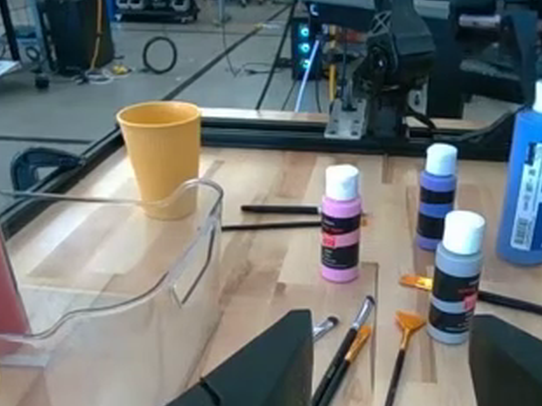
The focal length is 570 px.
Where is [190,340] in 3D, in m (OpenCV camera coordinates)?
(-0.051, 0.090, 0.374)

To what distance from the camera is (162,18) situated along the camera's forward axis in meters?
4.416

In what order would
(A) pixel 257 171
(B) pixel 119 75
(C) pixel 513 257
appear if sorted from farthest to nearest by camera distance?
(B) pixel 119 75, (A) pixel 257 171, (C) pixel 513 257

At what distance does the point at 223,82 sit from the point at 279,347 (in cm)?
328.2

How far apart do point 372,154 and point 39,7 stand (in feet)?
11.380

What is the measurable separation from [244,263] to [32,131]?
2.667 m

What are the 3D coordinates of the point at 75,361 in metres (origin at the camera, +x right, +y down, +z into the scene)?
(-0.106, 0.087, 0.320)

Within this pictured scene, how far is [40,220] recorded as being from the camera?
550 mm

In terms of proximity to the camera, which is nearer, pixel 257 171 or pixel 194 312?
pixel 194 312

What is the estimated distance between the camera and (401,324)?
414 mm

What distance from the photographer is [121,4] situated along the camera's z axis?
4.362m

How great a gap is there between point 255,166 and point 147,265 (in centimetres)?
24.5

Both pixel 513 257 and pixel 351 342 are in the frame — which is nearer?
pixel 351 342

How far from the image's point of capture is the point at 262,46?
154.56 inches

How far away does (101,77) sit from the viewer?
3523mm

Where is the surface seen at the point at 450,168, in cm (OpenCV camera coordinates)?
(15.9, -3.1, 48.6)

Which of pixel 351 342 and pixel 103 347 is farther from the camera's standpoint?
pixel 351 342

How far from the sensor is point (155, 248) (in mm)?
488

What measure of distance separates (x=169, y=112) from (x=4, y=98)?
10.097ft

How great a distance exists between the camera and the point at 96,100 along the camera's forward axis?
10.513 feet

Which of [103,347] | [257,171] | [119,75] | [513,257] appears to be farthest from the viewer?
[119,75]

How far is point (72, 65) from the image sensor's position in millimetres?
3780

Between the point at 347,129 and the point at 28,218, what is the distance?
377 millimetres
